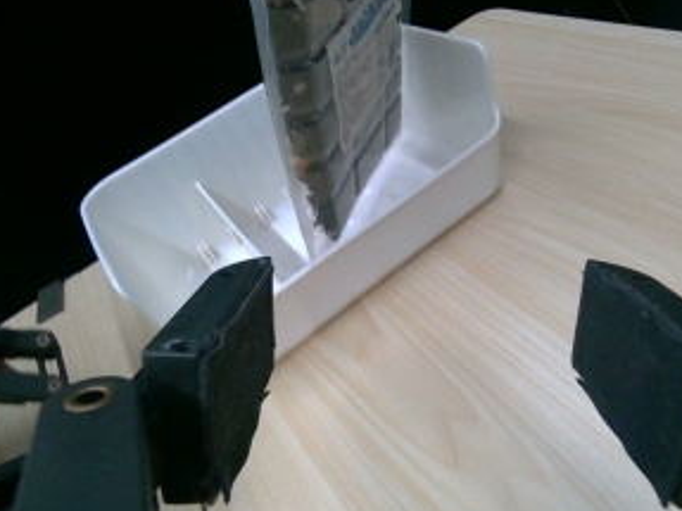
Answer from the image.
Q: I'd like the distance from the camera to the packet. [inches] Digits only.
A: 9
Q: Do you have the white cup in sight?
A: No.
